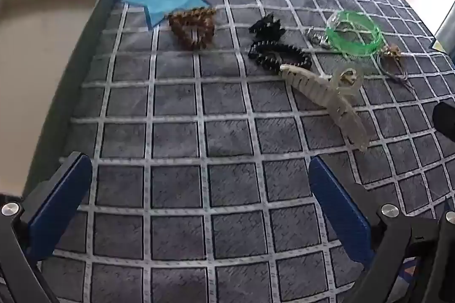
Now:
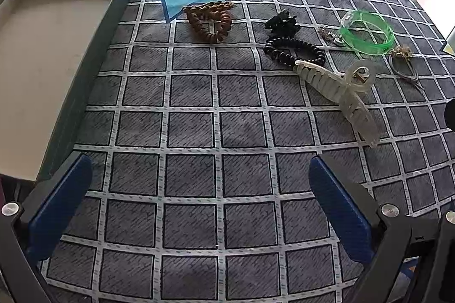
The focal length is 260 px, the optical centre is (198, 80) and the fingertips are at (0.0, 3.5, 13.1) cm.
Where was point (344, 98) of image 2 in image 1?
[332, 102]
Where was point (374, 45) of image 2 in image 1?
[361, 46]
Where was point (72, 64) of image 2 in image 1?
[56, 74]
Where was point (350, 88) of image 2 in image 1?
[338, 92]
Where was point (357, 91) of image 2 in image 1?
[345, 94]
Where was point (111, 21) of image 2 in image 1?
[94, 30]
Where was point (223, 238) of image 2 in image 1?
[211, 249]
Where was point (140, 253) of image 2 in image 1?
[129, 266]
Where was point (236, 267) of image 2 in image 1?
[226, 277]
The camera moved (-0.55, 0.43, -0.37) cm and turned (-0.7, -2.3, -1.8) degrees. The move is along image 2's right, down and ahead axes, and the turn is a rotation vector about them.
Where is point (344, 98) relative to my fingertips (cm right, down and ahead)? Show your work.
Match in image 1: (332, 102)
Lens distortion: too large to triangulate
Depth by eye ≈ 21.0 cm
Right of the camera ≈ 13.3 cm
Down from the camera ≈ 1.7 cm
From the fingertips = (right, down, depth) - fingertips = (13.3, 1.7, 21.0) - (0.0, 3.5, 13.1) = (13.3, -1.8, 7.9) cm
Between the fingers? no
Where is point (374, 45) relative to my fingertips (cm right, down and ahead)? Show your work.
Match in image 1: (361, 46)
Lens distortion: too large to triangulate
Depth by eye ≈ 24.4 cm
Right of the camera ≈ 19.8 cm
Down from the camera ≈ -3.9 cm
From the fingertips = (right, down, depth) - fingertips = (19.8, -3.9, 24.4) - (0.0, 3.5, 13.1) = (19.8, -7.4, 11.3) cm
Between the fingers? no
